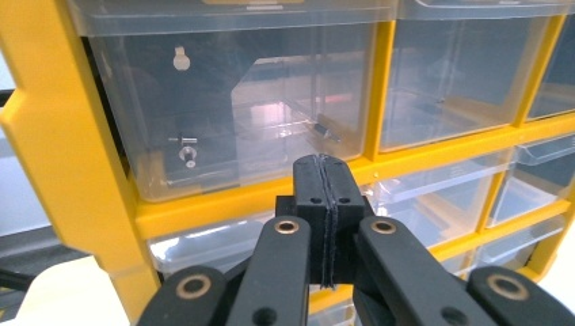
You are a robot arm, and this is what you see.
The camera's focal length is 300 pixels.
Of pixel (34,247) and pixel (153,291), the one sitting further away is pixel (34,247).
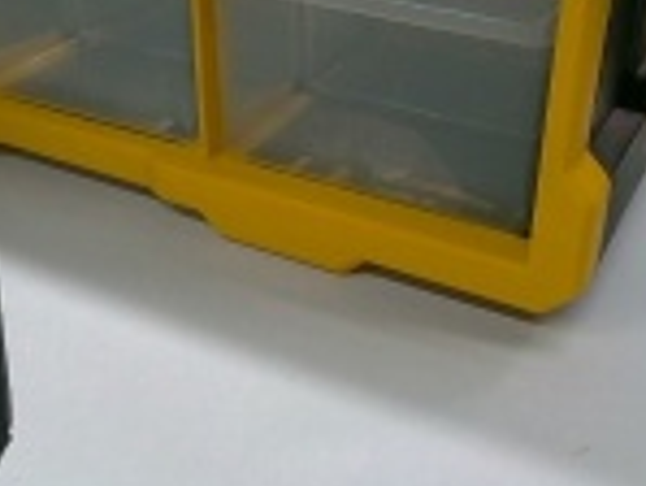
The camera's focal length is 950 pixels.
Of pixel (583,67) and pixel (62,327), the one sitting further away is pixel (62,327).
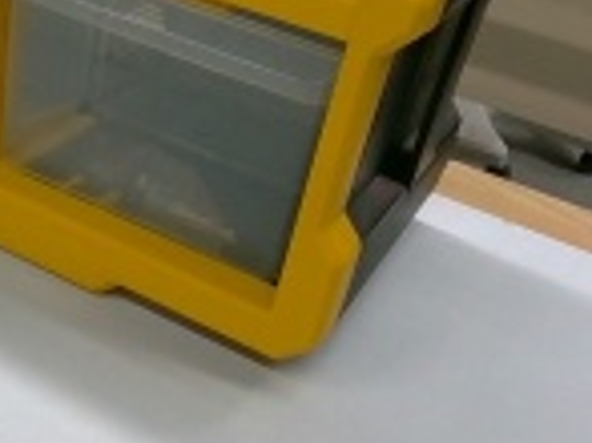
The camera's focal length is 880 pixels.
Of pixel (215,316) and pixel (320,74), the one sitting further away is pixel (215,316).
